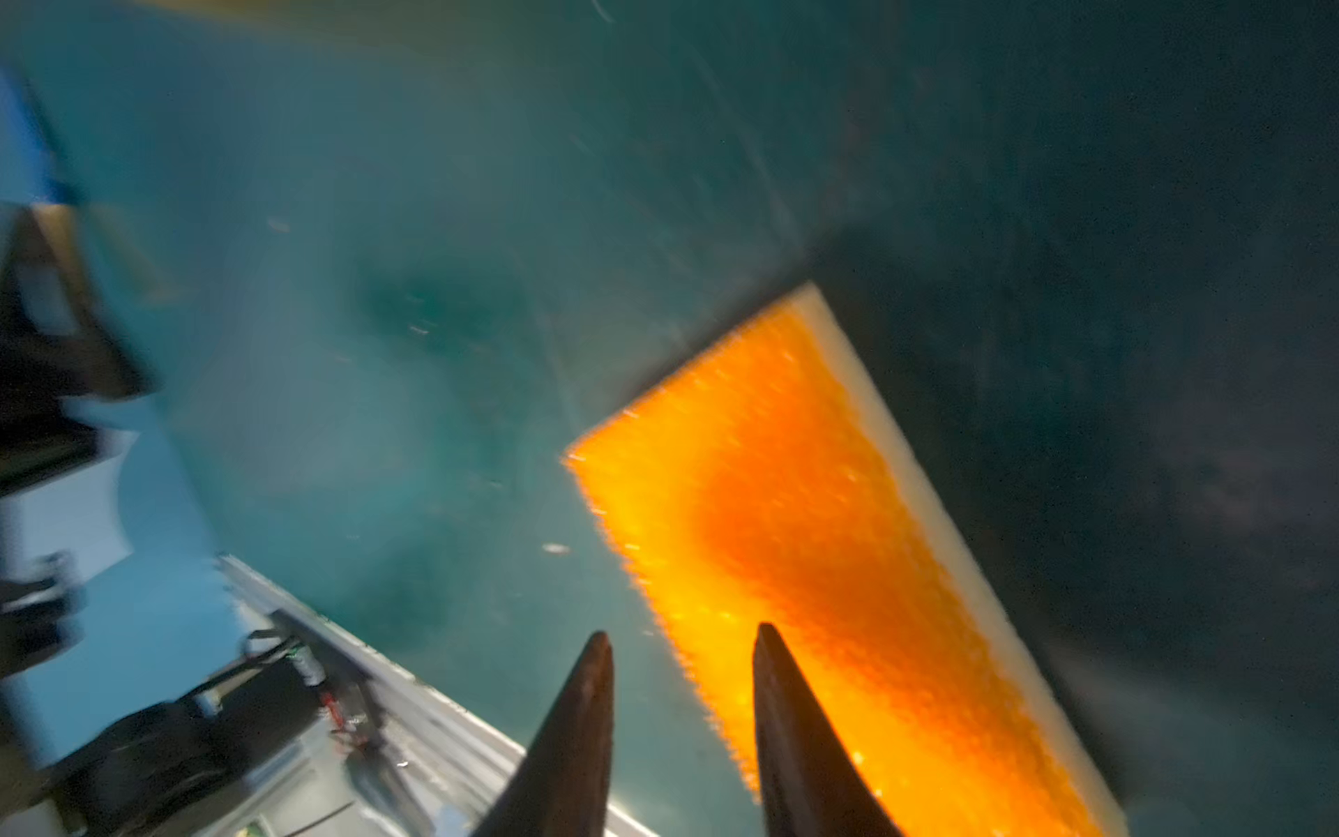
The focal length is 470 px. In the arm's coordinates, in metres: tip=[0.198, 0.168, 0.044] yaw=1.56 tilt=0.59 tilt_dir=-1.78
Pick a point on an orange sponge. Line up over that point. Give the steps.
Orange sponge: pixel (760, 495)
Where the gripper would land: (707, 598)
Offset right in the picture ≈ 0.011 m
Offset up in the picture ≈ 0.029 m
Picture right, in the arm's axes = (cos(yaw), sin(yaw)) = (cos(1.56), sin(1.56)) = (0.011, 1.000)
Picture up, in the arm's axes = (-sin(yaw), cos(yaw)) = (-1.000, 0.011)
Move = offset right × picture right + offset up × picture up = 0.011 × (0.011, 1.000) + 0.029 × (-1.000, 0.011) = (-0.029, 0.011) m
Goal = tip + move = (0.198, 0.168) + (-0.029, 0.011) = (0.169, 0.179) m
Length of the move = √((-0.029)² + 0.011²) = 0.031 m
Lined up before moving (within 0.02 m)? 0.031 ≥ 0.02, so no
